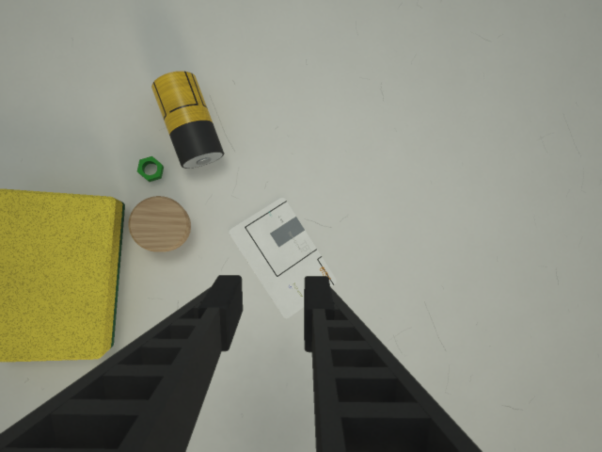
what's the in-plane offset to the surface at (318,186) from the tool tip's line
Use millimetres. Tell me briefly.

24 mm to the right and 16 mm up to line up with the surface at (318,186).

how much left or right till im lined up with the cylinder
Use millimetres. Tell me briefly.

88 mm to the left to line up with the cylinder.

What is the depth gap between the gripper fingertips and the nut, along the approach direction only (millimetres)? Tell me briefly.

Approx. 143 mm.

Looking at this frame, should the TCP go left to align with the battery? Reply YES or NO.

YES.

